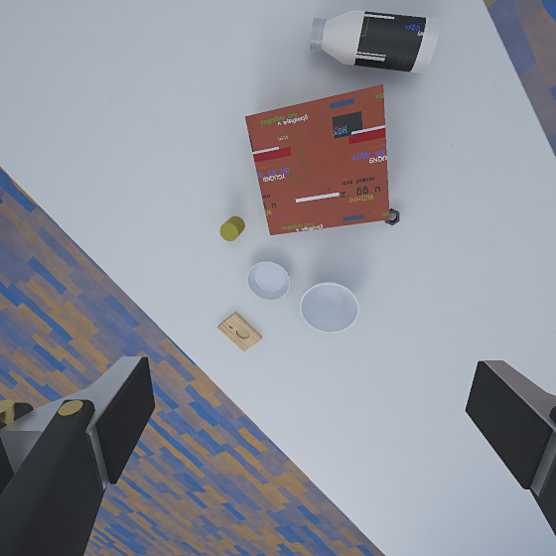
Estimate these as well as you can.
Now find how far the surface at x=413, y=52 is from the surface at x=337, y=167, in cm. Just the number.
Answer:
13.4
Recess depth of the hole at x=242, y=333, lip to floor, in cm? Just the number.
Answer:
0.5
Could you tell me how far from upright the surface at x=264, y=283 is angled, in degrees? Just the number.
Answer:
89
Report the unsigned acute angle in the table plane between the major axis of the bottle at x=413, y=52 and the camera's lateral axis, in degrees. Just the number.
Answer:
7
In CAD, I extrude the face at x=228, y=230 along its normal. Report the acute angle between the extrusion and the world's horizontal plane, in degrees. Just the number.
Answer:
90
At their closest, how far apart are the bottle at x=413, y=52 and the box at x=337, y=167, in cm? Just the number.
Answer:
1.8
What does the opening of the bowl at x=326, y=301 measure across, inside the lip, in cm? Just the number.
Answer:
8.5
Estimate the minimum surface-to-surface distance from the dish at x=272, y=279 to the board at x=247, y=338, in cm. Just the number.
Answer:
6.2
